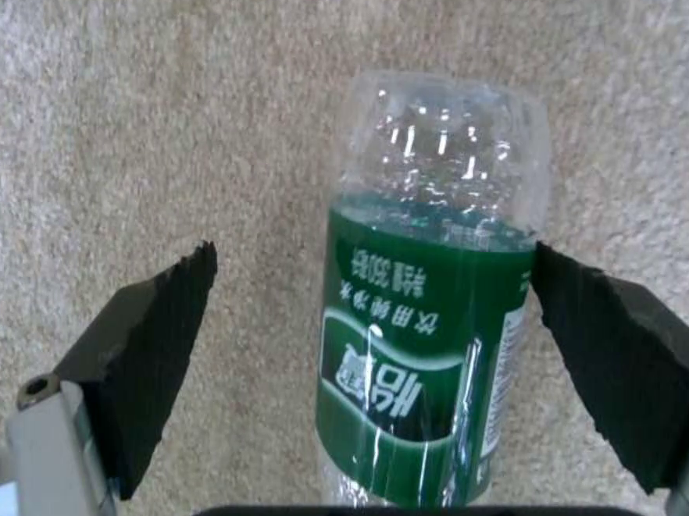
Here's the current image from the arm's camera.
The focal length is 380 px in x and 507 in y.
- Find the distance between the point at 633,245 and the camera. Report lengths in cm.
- It's roughly 13.6 cm from the lens.
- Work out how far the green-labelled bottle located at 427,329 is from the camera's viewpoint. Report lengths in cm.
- 9.6 cm, roughly.
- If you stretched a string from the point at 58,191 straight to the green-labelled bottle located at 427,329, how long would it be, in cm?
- That's roughly 17.7 cm.
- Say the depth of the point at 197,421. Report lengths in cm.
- 17.3 cm or so.
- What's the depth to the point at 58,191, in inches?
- 6.9 in, roughly.
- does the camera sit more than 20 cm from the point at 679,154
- No
